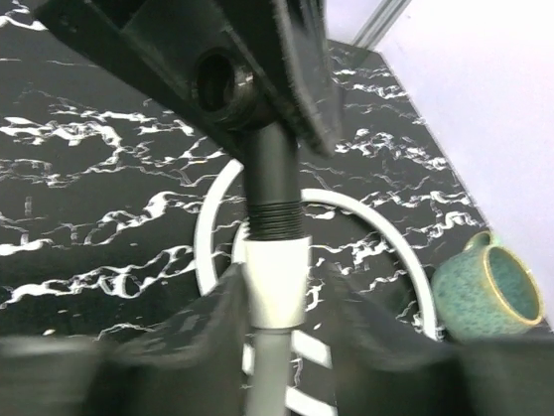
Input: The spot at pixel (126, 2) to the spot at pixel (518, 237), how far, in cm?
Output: The spot at pixel (126, 2) and the spot at pixel (518, 237) are 64.8 centimetres apart.
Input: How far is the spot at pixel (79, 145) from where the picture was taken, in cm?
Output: Along the camera's viewing axis, the spot at pixel (79, 145) is 33.7 centimetres out.
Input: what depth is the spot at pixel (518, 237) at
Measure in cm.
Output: The distance between the camera and the spot at pixel (518, 237) comes out to 59.0 centimetres.
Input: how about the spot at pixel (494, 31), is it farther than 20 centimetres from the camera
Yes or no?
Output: yes
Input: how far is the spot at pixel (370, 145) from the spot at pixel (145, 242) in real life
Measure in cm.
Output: The estimated distance from the spot at pixel (370, 145) to the spot at pixel (145, 242) is 37.2 centimetres.
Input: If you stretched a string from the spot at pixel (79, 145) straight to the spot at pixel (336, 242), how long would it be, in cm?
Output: The real-world distance between the spot at pixel (79, 145) and the spot at pixel (336, 242) is approximately 26.6 centimetres.
